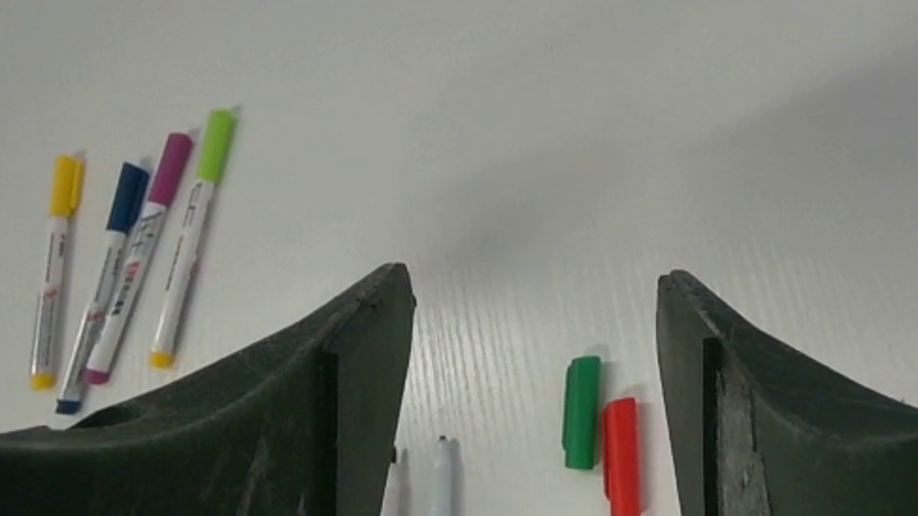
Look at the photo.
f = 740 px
Input: Is the red cap at <622, 456> positioned right of where the gripper is? Reply YES or NO.
Output: YES
Input: Robot gripper question: is the green cap at <581, 411> within 24 cm of the fingertips in a straight line? Reply YES or NO.
Output: YES
